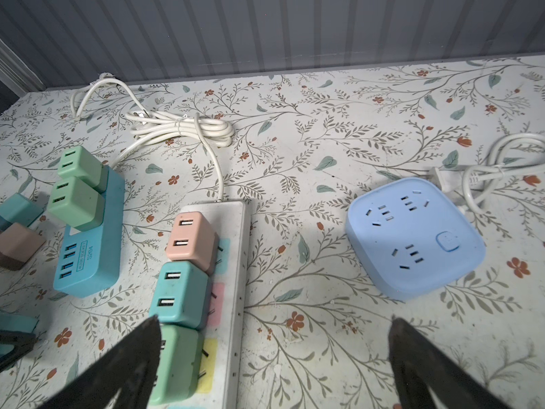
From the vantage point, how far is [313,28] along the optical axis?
39.9 cm

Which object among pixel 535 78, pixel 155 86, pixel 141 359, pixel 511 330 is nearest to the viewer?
pixel 141 359

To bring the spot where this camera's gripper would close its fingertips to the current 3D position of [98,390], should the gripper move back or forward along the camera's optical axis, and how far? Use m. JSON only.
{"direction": "back", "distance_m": 0.034}

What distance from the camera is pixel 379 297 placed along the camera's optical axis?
0.215 m

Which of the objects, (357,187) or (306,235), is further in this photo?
(357,187)

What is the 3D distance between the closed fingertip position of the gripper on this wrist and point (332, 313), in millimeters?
139

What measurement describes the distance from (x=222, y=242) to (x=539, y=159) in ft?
1.206

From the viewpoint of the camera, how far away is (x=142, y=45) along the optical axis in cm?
47.3

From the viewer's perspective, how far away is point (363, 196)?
237 millimetres

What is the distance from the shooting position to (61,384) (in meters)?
0.223

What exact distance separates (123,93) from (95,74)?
0.482ft

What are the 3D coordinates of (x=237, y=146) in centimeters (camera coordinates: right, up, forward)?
(-5.4, 8.3, 34.8)

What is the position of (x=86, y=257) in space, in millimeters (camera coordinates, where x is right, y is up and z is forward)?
(-203, -54, 254)

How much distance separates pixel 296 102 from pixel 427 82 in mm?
204

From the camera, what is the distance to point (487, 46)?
0.378 meters

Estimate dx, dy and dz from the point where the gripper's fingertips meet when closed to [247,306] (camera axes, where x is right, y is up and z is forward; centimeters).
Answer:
(-2.5, -4.6, 13.5)

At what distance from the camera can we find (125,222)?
309mm

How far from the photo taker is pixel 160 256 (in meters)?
0.275

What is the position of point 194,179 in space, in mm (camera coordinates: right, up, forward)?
(-111, 33, 328)

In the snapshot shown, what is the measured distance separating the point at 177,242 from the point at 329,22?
0.417 metres

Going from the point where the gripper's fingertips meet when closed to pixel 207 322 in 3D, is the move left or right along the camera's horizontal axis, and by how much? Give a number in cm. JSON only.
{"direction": "left", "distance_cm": 5.6}

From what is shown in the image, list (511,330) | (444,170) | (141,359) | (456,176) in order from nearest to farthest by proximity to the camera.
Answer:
(141,359) < (511,330) < (456,176) < (444,170)

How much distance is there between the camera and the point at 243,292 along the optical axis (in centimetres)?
22.8

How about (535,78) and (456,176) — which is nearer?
(456,176)

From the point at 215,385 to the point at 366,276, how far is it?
0.515 ft

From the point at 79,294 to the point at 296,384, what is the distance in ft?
0.806
